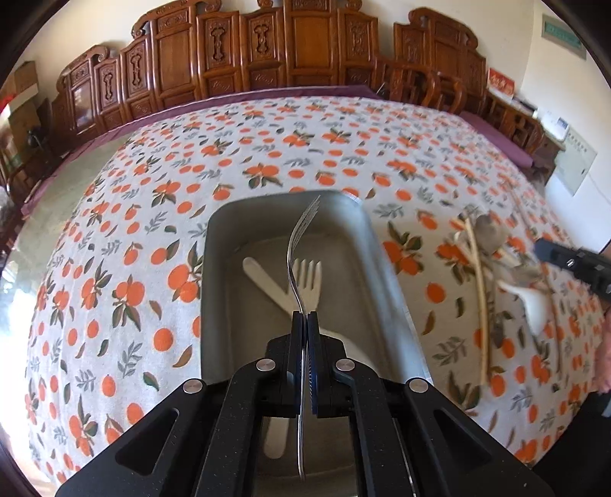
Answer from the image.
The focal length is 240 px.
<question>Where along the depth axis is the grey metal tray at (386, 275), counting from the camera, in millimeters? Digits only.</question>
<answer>151</answer>
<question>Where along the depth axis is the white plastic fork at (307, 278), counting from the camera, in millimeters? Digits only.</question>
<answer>197</answer>
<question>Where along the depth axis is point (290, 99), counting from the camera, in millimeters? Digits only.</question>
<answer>491</answer>
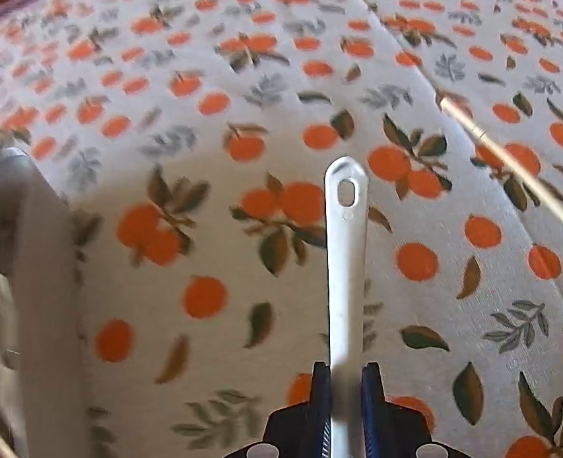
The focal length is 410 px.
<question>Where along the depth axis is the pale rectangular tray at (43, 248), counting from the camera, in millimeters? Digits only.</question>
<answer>165</answer>
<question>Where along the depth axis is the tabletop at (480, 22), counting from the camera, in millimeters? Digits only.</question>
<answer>315</answer>
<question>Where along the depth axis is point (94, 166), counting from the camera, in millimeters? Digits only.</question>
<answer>241</answer>
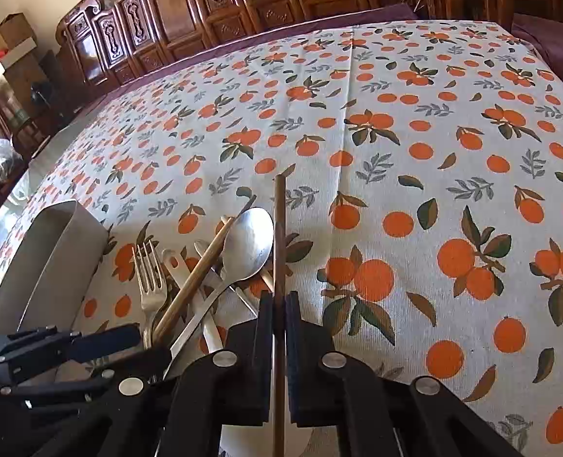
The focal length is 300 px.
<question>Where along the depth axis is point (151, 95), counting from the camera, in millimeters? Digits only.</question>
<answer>576</answer>
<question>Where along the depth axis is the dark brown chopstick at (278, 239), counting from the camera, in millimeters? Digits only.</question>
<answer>142</answer>
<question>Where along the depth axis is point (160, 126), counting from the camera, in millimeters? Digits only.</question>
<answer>427</answer>
